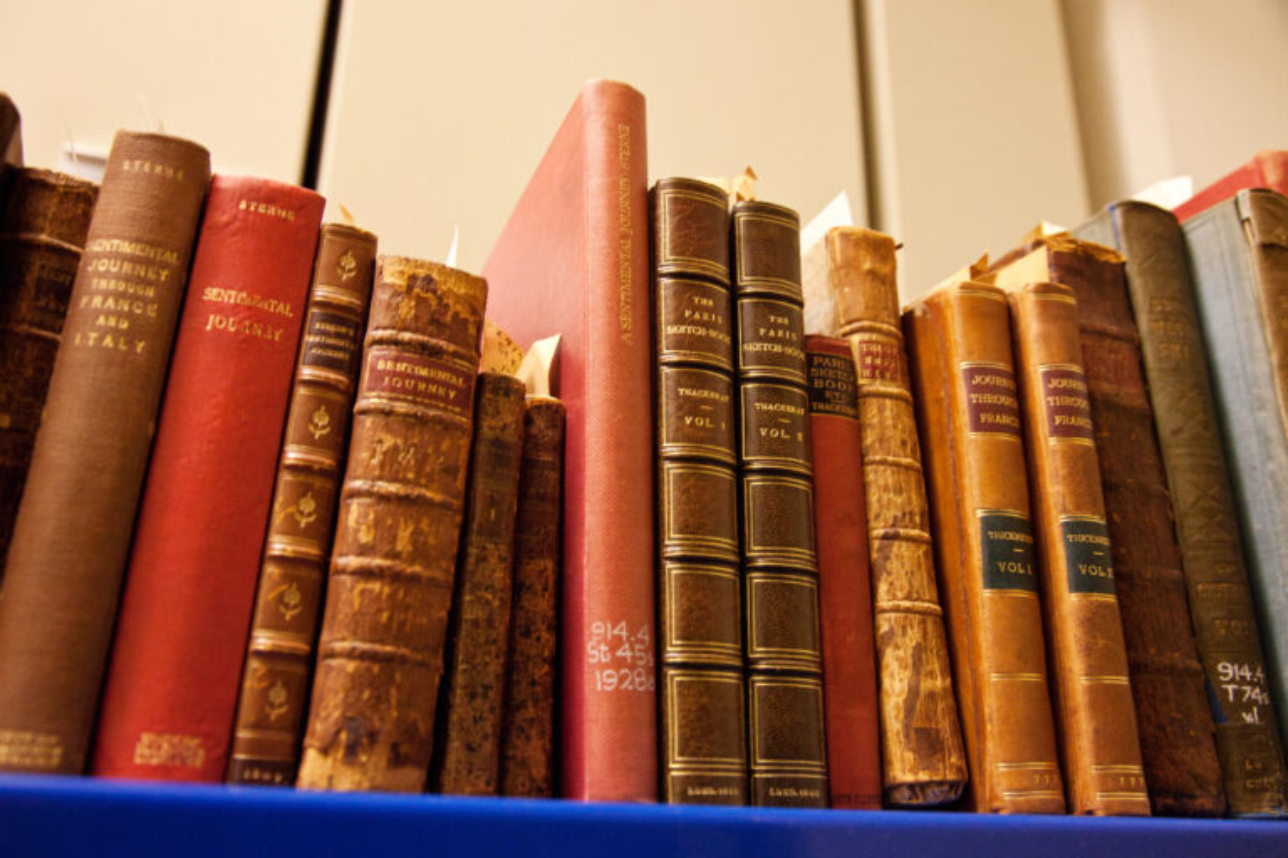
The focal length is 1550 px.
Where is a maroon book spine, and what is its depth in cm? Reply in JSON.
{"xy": [208, 488], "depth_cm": 46.0}
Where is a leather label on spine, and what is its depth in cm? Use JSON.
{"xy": [418, 379], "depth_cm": 48.1}
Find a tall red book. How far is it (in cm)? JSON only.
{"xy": [604, 428], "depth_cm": 50.3}
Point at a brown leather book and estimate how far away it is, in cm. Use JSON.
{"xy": [698, 501], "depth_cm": 50.3}
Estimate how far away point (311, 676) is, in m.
0.460
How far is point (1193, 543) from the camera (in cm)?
56.9
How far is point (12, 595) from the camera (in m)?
0.436
